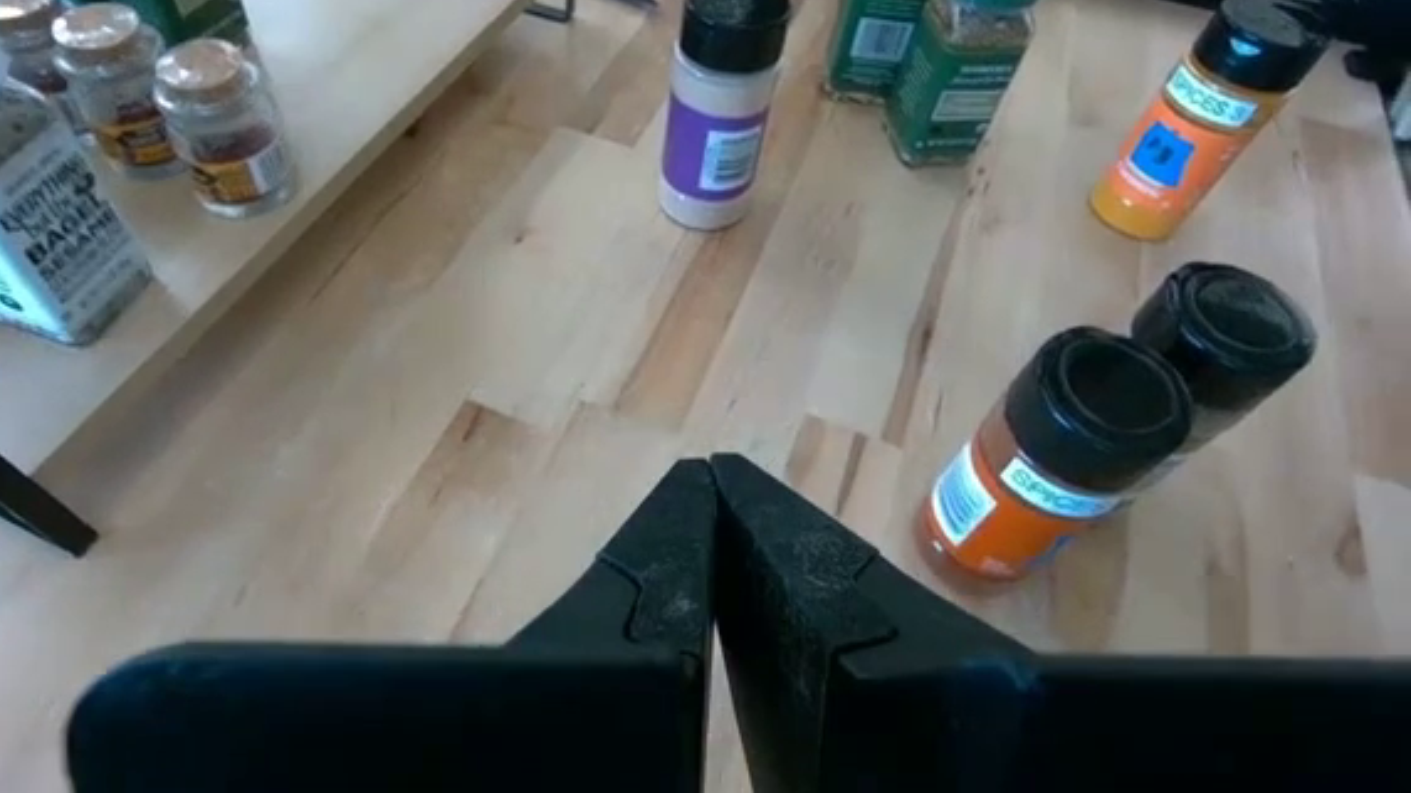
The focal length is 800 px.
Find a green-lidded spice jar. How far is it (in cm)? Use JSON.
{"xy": [974, 30], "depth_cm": 37.9}
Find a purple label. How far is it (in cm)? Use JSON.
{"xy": [710, 142], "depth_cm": 36.0}
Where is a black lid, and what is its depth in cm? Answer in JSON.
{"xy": [737, 3], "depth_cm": 32.7}
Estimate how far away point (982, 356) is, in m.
0.366
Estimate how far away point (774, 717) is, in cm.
7.3
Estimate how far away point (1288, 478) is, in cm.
33.5
